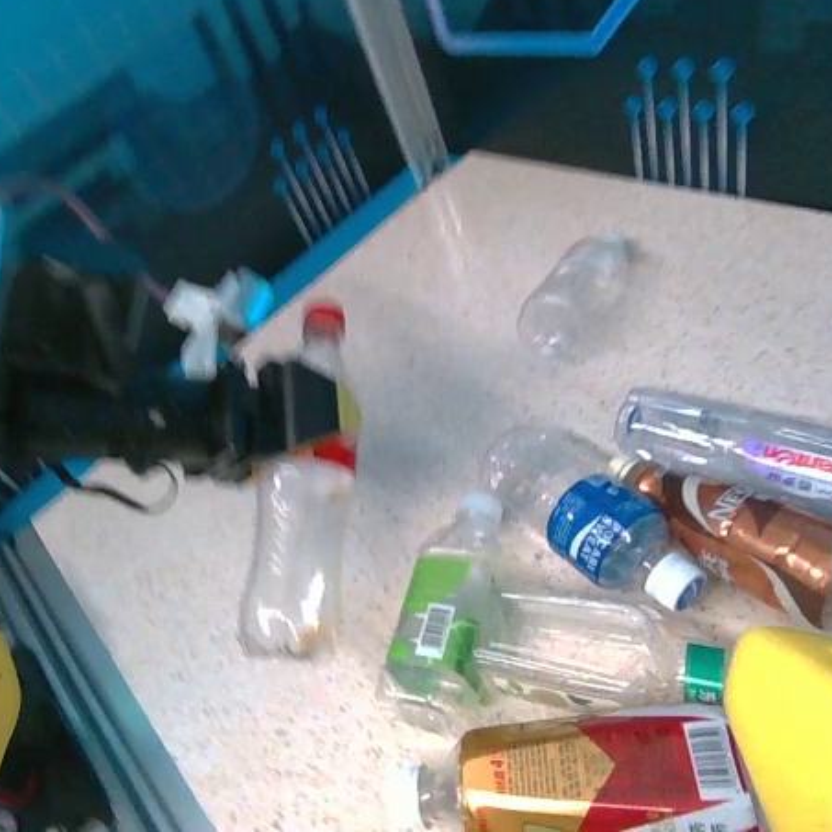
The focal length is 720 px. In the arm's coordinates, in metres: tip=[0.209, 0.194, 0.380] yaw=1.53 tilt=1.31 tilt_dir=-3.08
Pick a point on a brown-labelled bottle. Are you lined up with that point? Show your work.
Brown-labelled bottle: pixel (814, 570)
Where the gripper would land, going straight down: below the image
Offset right in the image ≈ 0.139 m
Offset up in the image ≈ 0.172 m
Image right, in the arm's axes = (cos(yaw), sin(yaw)) = (cos(1.53), sin(1.53)) = (0.041, 0.999)
Image up, in the arm's axes = (-sin(yaw), cos(yaw)) = (-0.999, 0.041)
Move = offset right × image right + offset up × image up = 0.139 × (0.041, 0.999) + 0.172 × (-0.999, 0.041) = (-0.166, 0.146) m
Goal = tip + move = (0.209, 0.194) + (-0.166, 0.146) = (0.043, 0.340) m
Length of the move = √((-0.166)² + 0.146²) = 0.221 m
Lined up (within 0.02 m)? 0.221 ≥ 0.02, so no
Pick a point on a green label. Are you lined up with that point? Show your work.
Green label: pixel (704, 658)
Where the gripper would land, going straight down: below the image
Offset right in the image ≈ 0.073 m
Offset up in the image ≈ 0.143 m
Image right, in the arm's axes = (cos(yaw), sin(yaw)) = (cos(1.53), sin(1.53)) = (0.041, 0.999)
Image up, in the arm's axes = (-sin(yaw), cos(yaw)) = (-0.999, 0.041)
Move = offset right × image right + offset up × image up = 0.073 × (0.041, 0.999) + 0.143 × (-0.999, 0.041) = (-0.140, 0.079) m
Goal = tip + move = (0.209, 0.194) + (-0.140, 0.079) = (0.069, 0.273) m
Length of the move = √((-0.140)² + 0.079²) = 0.161 m
Lined up (within 0.02 m)? 0.161 ≥ 0.02, so no
